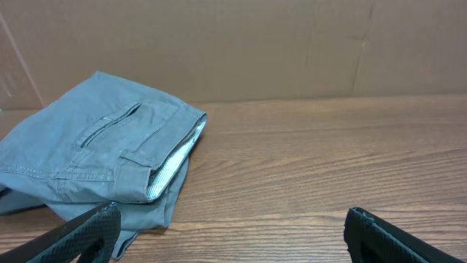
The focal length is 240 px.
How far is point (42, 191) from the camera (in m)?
0.260
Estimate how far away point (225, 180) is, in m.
0.361
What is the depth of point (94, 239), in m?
0.079
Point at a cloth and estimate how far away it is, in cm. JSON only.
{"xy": [98, 150], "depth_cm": 30.4}
